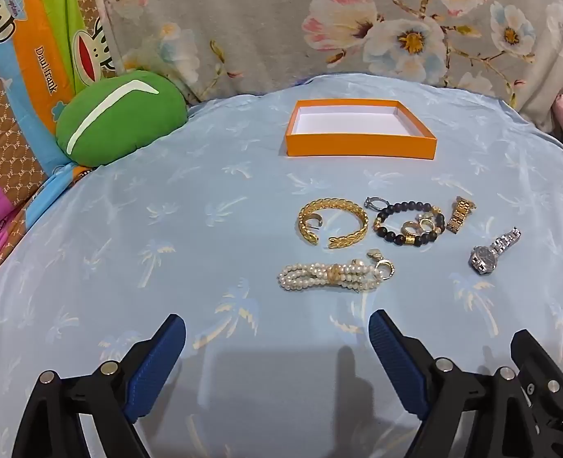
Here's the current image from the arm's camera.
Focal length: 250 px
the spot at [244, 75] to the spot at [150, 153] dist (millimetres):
317
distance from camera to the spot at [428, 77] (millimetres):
478
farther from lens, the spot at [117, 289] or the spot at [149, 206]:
spot at [149, 206]
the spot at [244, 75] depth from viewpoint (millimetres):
557
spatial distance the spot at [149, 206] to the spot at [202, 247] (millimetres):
125
